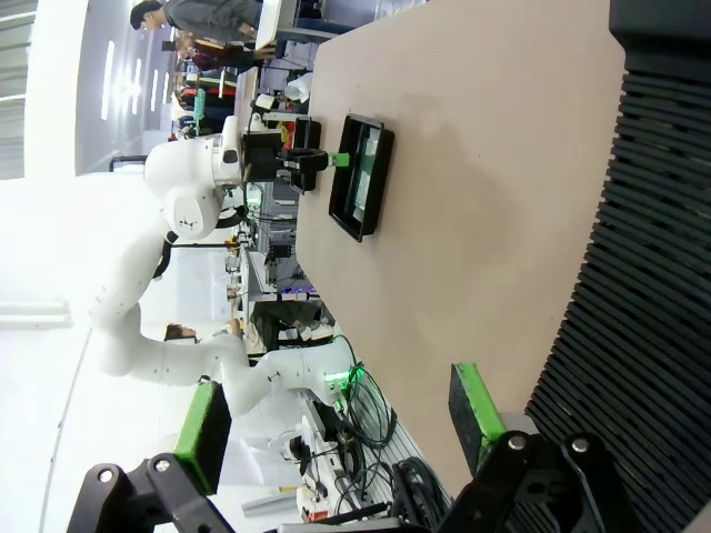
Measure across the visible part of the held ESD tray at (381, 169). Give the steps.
Physical size ≈ 20.0 cm
Edges: (349, 235), (371, 119)
Apparent size = √((371 - 349)² + (235 - 119)²) = 118 px
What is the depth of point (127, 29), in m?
3.91
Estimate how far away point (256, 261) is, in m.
3.00
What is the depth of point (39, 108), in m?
2.80
